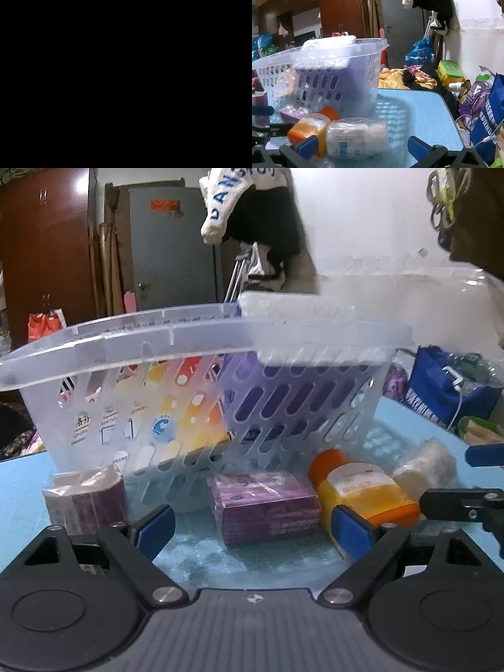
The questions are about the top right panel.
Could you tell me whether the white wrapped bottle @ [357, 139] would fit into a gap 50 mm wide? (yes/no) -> no
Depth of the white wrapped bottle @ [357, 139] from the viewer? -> 0.149 m
